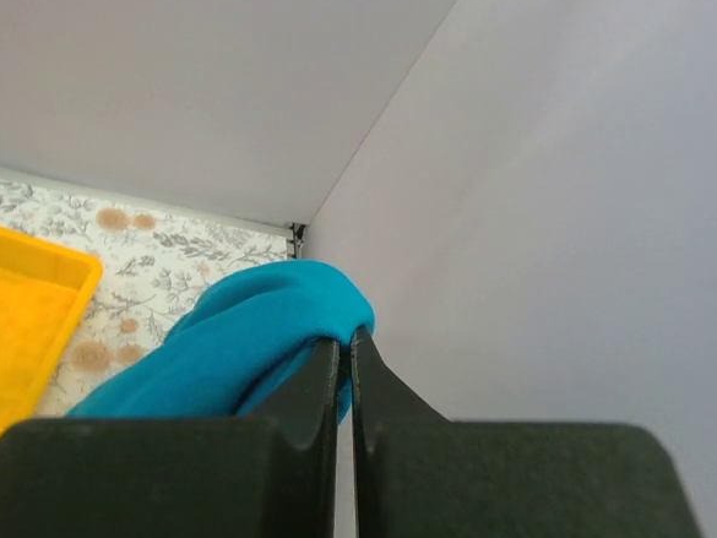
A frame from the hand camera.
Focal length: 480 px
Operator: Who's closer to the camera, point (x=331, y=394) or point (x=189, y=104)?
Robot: point (x=331, y=394)
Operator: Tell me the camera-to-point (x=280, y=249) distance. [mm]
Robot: 757 mm
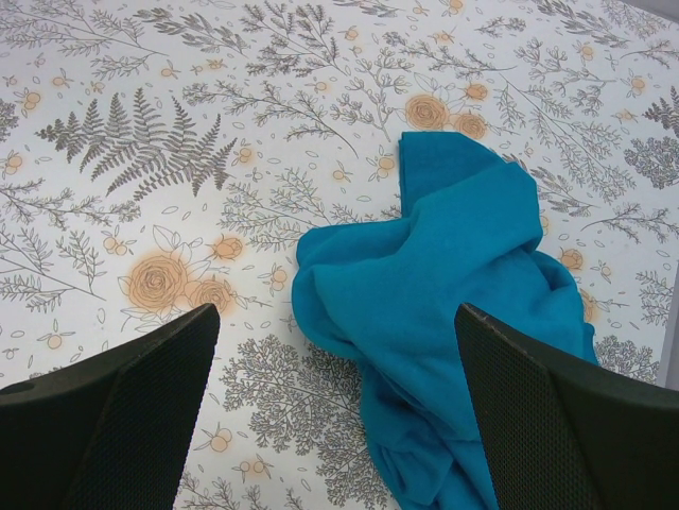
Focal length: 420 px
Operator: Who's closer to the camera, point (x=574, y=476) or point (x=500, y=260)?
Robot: point (x=574, y=476)
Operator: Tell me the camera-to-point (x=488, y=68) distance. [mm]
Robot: 392 mm
